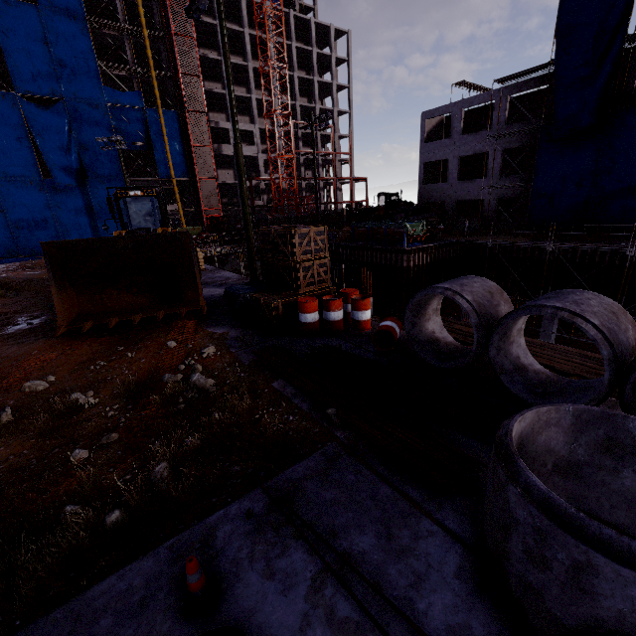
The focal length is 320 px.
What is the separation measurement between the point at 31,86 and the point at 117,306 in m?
40.7

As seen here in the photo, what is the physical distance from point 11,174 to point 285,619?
4788 centimetres

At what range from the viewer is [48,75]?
33.5 meters

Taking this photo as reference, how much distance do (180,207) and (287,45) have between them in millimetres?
32039

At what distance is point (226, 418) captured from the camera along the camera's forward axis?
202 inches

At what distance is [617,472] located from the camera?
3078 mm

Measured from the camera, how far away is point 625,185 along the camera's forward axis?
21.0 metres

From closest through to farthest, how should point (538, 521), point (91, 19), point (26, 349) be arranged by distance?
point (538, 521) → point (26, 349) → point (91, 19)

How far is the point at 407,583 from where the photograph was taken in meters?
2.86

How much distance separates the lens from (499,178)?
2845cm

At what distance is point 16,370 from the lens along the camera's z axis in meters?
7.18

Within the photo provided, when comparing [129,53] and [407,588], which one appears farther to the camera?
[129,53]

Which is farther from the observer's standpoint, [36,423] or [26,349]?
[26,349]

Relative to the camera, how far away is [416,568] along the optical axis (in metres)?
2.97

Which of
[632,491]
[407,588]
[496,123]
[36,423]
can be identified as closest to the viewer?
[407,588]

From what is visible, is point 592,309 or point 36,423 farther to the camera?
point 36,423

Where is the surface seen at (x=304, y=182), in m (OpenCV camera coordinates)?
(-2.38, -24.10, 56.50)

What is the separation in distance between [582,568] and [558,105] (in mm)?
30365

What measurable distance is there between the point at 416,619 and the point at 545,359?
613cm

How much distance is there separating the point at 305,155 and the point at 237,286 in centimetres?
5113

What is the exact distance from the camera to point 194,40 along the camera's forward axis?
3956cm

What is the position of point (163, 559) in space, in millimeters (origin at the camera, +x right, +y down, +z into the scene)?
(-1548, 2424, 3186)

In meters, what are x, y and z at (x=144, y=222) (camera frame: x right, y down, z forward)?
(-7.58, -4.19, 13.90)
